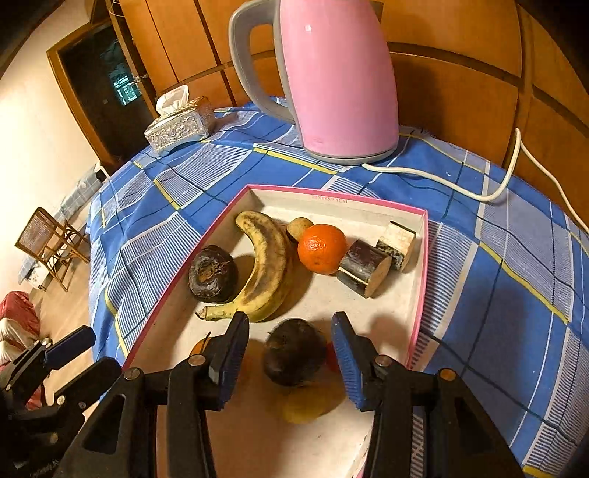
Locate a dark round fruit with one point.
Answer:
(292,351)

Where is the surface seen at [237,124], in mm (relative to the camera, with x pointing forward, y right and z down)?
(466, -126, -317)

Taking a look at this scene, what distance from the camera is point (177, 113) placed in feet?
1.37

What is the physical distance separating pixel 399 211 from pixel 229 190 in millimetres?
221

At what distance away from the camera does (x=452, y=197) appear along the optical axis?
19.9 cm

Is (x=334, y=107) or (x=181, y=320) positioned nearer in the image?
(x=181, y=320)

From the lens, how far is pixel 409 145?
265 millimetres

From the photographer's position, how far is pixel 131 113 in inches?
99.24

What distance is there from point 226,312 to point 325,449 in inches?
4.86

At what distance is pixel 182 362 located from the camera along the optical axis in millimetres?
73

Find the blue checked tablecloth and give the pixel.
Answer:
(515,294)

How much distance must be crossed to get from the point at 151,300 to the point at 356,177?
0.869 ft

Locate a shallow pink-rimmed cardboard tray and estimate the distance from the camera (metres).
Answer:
(420, 264), 0.148 metres

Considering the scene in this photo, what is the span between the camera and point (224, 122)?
1.656 feet

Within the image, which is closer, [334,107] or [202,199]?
[334,107]

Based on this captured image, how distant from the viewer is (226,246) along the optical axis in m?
0.22

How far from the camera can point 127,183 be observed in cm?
46.1

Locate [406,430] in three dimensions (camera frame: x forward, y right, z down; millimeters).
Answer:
(42, 32, 48)

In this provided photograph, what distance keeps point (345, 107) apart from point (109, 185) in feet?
2.36

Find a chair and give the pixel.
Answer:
(48, 242)

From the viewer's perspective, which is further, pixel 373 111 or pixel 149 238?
pixel 149 238
